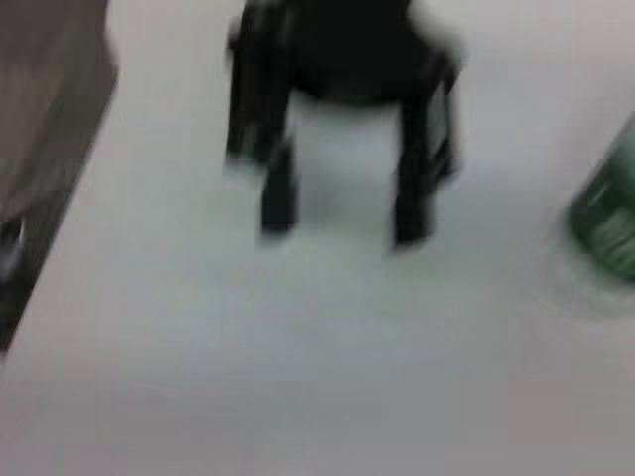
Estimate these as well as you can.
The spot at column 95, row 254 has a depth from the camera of 28.0 centimetres.
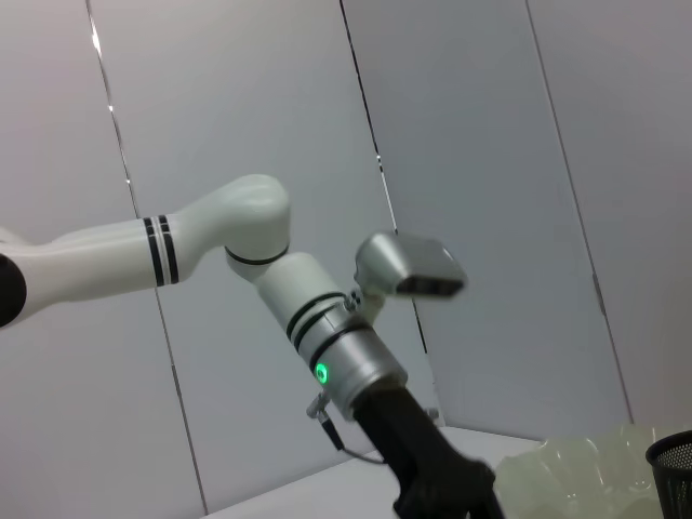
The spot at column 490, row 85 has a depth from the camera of 82.7 centimetres.
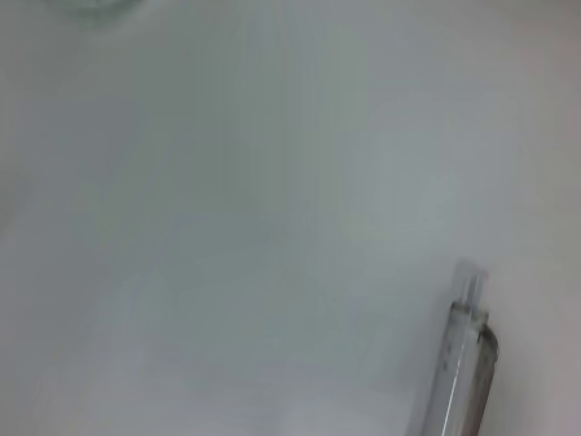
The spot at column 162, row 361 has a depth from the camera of 24.6 centimetres.
